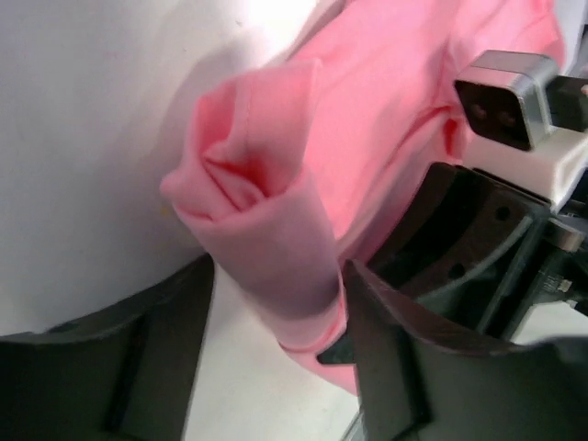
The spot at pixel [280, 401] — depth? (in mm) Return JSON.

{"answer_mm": 240}

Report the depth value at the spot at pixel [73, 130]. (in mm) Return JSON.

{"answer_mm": 101}

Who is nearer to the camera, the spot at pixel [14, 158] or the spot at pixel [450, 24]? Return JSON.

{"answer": "spot at pixel [14, 158]"}

